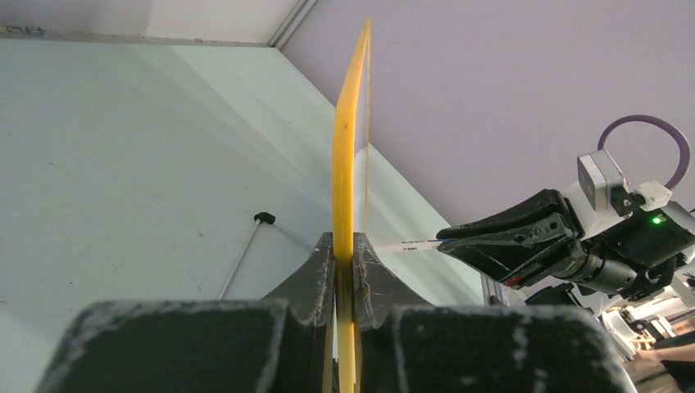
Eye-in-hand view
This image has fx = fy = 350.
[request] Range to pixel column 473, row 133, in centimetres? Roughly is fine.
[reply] 83
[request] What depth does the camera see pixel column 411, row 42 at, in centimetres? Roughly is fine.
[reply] 80
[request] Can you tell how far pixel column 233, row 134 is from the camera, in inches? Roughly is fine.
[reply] 19
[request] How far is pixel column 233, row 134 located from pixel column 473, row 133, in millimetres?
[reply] 575
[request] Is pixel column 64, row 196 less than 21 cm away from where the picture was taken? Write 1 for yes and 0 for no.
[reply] 0
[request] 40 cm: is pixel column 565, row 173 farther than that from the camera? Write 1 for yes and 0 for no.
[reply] 1
